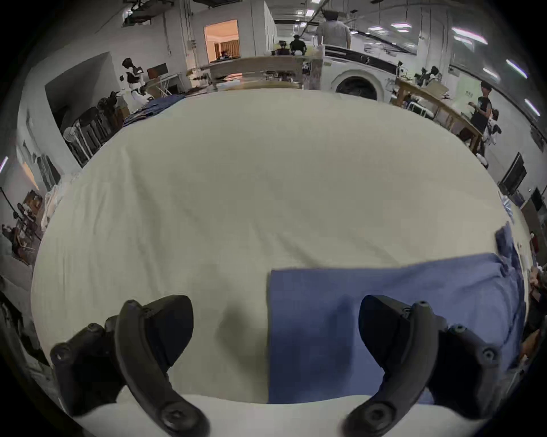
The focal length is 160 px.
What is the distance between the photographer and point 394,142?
26.9cm

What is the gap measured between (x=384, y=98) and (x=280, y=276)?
1.471m

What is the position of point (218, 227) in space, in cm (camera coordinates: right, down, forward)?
(-5.3, 0.8, 15.0)

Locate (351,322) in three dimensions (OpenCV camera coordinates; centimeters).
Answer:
(5.9, 7.8, 9.7)

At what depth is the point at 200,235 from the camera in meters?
0.145

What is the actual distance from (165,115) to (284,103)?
0.424 m

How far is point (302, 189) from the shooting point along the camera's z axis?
17.8 centimetres

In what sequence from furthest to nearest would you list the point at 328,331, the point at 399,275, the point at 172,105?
the point at 172,105 > the point at 399,275 > the point at 328,331

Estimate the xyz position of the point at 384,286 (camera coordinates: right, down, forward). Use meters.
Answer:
(0.096, 0.058, 0.111)

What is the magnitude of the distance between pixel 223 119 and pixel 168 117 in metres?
0.269

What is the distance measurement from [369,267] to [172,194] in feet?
0.761

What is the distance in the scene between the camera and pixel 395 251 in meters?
0.131

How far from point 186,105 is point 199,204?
0.585 metres

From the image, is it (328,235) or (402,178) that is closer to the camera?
(328,235)

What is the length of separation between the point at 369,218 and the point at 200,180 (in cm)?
20.6

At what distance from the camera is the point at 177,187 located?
0.185 m

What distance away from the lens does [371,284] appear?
0.113 metres

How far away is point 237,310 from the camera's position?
0.108 meters

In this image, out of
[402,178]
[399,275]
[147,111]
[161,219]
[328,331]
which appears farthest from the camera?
[147,111]

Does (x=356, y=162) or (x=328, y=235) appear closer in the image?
(x=328, y=235)

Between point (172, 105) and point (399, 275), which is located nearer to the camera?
point (399, 275)

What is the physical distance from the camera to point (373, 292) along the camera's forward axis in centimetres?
10.9

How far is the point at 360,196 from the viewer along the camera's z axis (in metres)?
0.172
